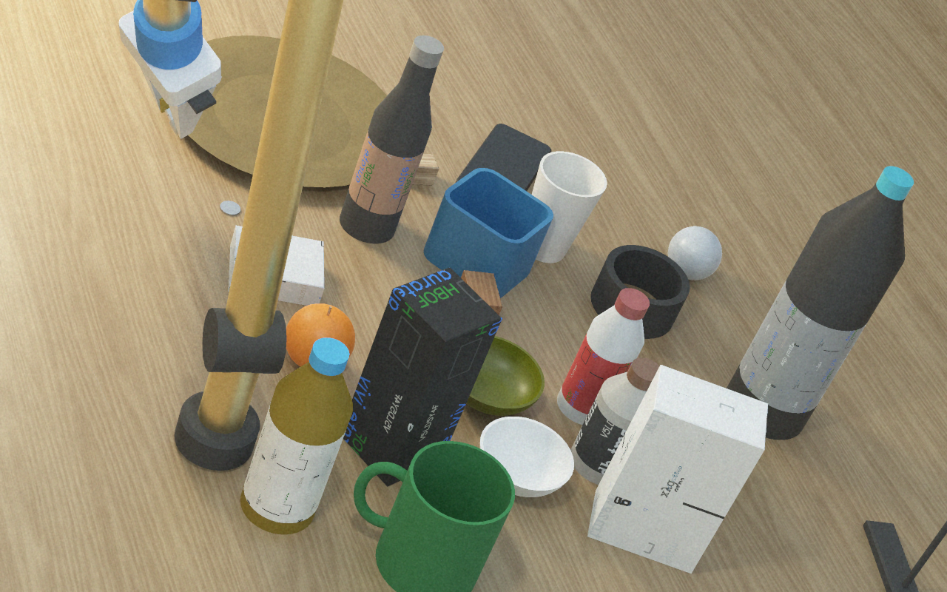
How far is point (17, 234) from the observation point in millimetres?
1685

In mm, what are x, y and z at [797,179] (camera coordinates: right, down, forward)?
(395, -142, 2171)

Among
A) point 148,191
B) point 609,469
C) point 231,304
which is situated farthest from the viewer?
point 148,191

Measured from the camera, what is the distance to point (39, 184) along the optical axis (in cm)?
174.7

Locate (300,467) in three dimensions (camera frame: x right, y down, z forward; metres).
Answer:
(-0.142, 0.140, 1.456)

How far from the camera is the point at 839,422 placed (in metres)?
1.848

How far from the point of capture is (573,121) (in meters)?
2.116

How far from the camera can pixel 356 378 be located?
1.679m

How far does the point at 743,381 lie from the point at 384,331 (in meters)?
0.436

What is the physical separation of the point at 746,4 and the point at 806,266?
0.868 metres

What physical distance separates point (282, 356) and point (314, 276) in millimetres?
264

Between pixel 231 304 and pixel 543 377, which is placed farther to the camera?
pixel 543 377

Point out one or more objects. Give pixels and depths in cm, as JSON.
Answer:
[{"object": "ball", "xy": [695, 251], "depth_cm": 191.2}, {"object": "cup", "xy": [566, 199], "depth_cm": 183.0}]

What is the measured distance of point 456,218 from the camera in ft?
5.892

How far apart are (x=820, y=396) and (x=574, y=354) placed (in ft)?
0.817

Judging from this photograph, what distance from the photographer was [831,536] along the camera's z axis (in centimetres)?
171.6

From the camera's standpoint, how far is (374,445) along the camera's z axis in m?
1.583

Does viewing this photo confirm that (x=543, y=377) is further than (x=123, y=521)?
Yes
